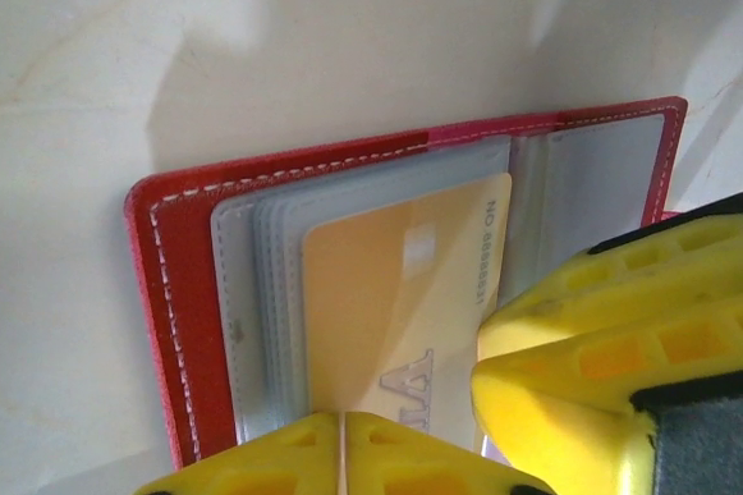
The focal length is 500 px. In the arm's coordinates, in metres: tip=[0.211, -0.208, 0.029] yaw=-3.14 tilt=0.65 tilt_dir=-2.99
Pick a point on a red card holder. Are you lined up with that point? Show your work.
Red card holder: pixel (170, 206)
Spot straight below the gripper: (321, 418)
Offset right in the image ~ -0.022 m
Offset up in the image ~ 0.046 m
Image right, in the arm's axes = (cos(yaw), sin(yaw)) = (cos(-3.14), sin(-3.14)) = (-1.000, -0.002)
Image up, in the arm's axes = (-sin(yaw), cos(yaw)) = (0.002, -1.000)
Move = offset right * image right + offset up * image up = -0.022 * (-1.000, -0.002) + 0.046 * (0.002, -1.000) = (0.022, -0.046) m
Goal = tip + move = (0.211, -0.208) + (0.022, -0.046) = (0.233, -0.254) m
Distance to move = sqrt(0.022**2 + (-0.046)**2) = 0.051 m
Lined up (within 0.02 m)? 0.051 >= 0.02, so no
